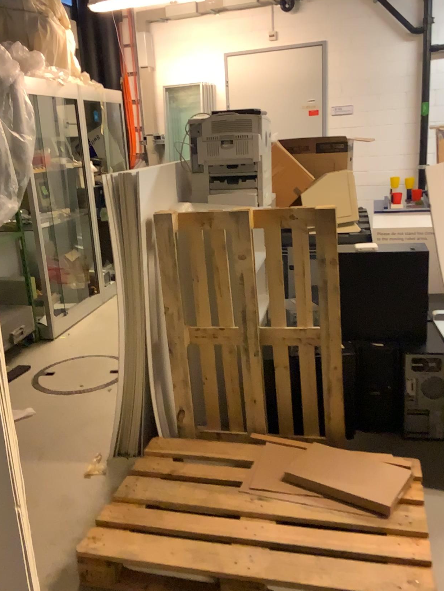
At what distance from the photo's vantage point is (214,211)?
8.62 feet

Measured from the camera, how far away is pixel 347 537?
6.57 feet

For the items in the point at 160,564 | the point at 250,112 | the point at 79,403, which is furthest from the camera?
the point at 79,403

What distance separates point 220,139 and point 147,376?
1.25 metres

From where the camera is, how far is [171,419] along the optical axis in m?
2.81

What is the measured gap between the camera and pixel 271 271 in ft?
8.28

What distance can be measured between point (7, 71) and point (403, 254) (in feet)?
9.61

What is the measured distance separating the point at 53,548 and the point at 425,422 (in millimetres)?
1779

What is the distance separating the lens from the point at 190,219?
2.63m

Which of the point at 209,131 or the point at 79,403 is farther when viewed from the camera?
the point at 79,403

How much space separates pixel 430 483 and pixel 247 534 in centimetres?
94

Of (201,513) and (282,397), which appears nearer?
(201,513)

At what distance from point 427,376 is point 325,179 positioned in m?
1.63

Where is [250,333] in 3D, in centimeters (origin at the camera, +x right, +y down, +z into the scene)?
(13, 18, 271)

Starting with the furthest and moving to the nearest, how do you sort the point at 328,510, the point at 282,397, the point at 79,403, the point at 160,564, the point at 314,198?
the point at 314,198 → the point at 79,403 → the point at 282,397 → the point at 328,510 → the point at 160,564

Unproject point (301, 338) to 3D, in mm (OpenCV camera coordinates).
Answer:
(361, 196, 2622)

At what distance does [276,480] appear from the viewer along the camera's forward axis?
7.62 feet

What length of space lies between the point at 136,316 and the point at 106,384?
1.10 metres

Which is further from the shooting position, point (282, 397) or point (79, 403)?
point (79, 403)

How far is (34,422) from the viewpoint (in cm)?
326

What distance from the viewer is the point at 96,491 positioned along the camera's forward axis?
2554 mm

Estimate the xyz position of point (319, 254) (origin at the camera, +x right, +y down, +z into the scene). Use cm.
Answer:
(43, -18, 252)

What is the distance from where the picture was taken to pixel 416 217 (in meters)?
3.95
